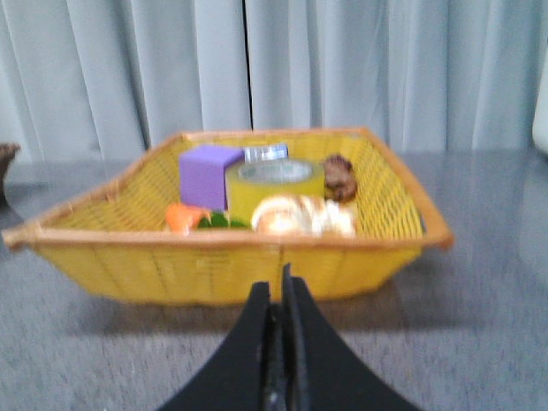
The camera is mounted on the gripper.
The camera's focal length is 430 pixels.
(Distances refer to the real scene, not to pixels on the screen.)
What is the distance between the spot at pixel (x=36, y=369) and the spot at pixel (x=412, y=330), measured point to point? Reply in plain English. -> About 25.1cm.
How far into the scene is the spot at pixel (x=412, y=330), counting from the camera? Reply in plain English. -> 30.4cm or so.
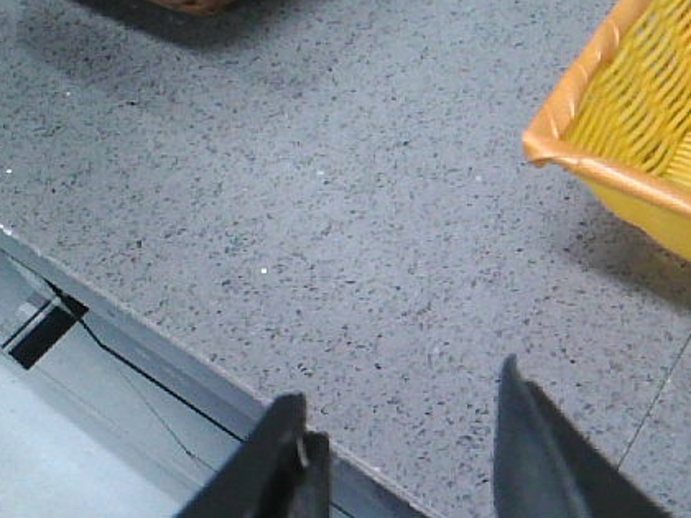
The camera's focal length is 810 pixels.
What is the distance between the spot at pixel (x=357, y=466) and the spot at pixel (x=380, y=188), measured point to point? Reply in plain English. -> About 14.1cm.
How far into the scene is the spot at pixel (x=380, y=188), counting from the camera? Reply in plain English. -> 40.1cm or so.
